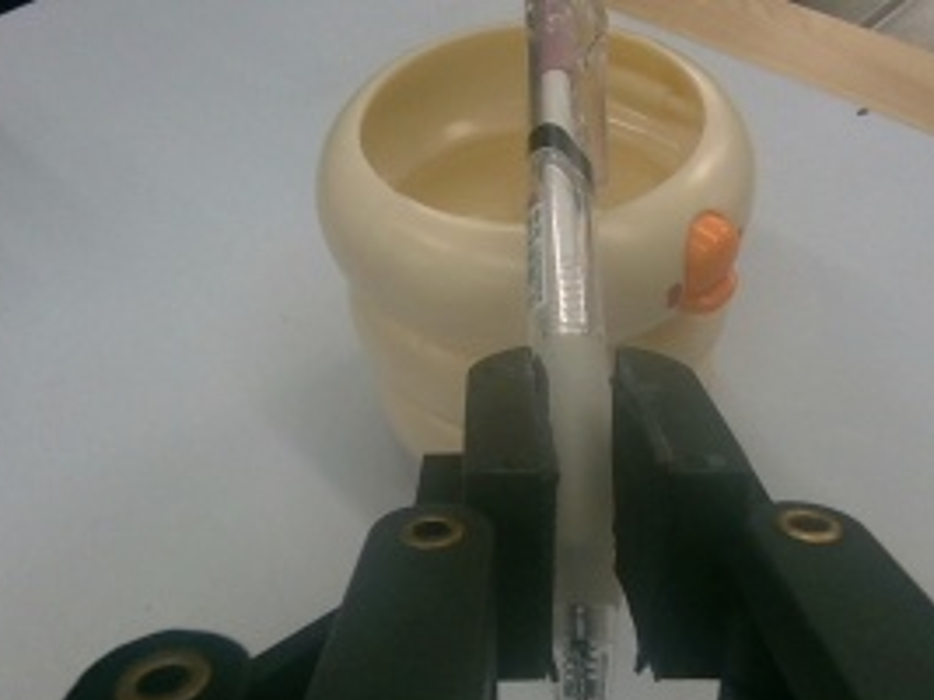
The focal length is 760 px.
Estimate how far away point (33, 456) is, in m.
0.24
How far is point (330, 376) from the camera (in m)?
0.26
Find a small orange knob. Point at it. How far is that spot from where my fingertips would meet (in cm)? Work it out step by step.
Where the fingertips would meet: at (580, 463), depth ≈ 11.2 cm
Small orange knob: at (711, 260), depth ≈ 15.8 cm
Ahead = object depth − fingertip depth = 15.8 − 11.2 = 4.6 cm
Right of the fingertips ≈ 3.1 cm
Down from the fingertips ≈ -4.0 cm
Distance = √(ahead² + right² + down²) = √(4.6² + 3.1² + (-4.0)²) = 6.8 cm
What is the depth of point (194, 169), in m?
0.33
